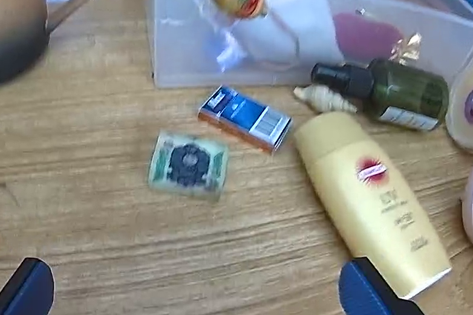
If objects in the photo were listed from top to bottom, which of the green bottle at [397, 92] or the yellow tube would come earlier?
The green bottle.
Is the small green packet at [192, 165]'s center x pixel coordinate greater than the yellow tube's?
No.
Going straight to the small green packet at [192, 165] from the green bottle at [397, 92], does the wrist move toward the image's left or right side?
Left.
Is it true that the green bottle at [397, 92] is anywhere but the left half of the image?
Yes.
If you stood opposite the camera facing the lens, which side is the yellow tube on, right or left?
Left.
